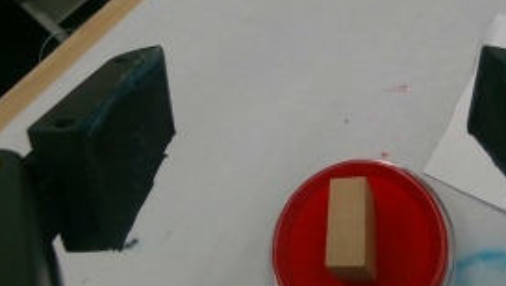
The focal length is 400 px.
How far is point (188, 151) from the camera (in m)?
0.260
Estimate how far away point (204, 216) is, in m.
0.225
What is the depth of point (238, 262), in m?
0.201
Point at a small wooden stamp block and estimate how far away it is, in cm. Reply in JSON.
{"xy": [351, 229], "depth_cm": 15.2}
